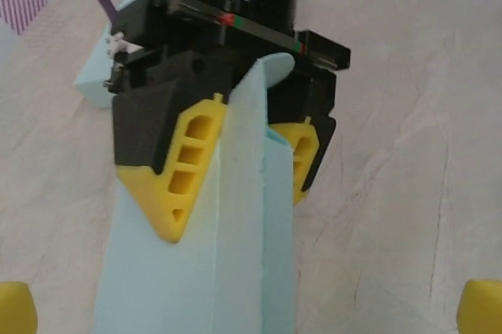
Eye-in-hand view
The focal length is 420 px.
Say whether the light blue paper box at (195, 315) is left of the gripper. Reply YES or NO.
YES
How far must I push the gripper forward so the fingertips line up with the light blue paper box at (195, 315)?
roughly 4.5 cm
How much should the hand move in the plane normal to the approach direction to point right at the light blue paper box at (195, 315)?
left: 1.8 cm; down: 5.3 cm
